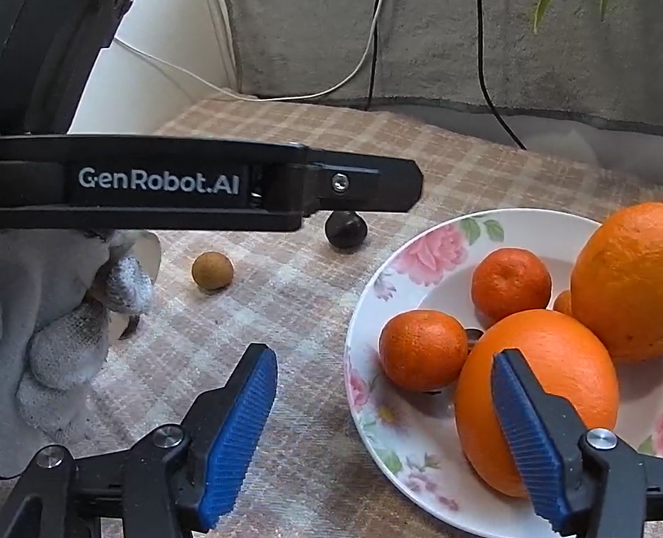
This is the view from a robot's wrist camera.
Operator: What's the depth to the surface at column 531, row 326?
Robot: Maybe 14.3 cm.
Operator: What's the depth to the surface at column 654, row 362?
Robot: Maybe 16.0 cm.
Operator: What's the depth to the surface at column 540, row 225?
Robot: Maybe 22.1 cm.
